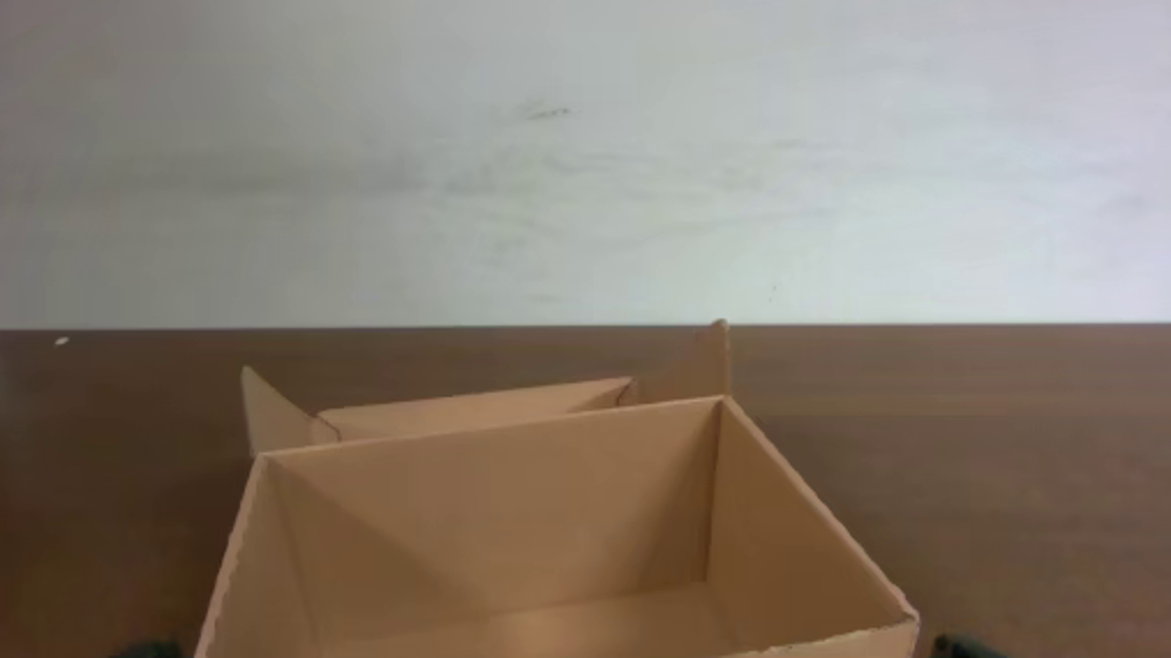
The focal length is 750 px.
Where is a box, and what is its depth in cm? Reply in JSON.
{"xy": [555, 624], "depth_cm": 33.9}
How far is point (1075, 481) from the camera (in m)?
0.416
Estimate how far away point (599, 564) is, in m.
0.343
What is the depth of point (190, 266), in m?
0.644
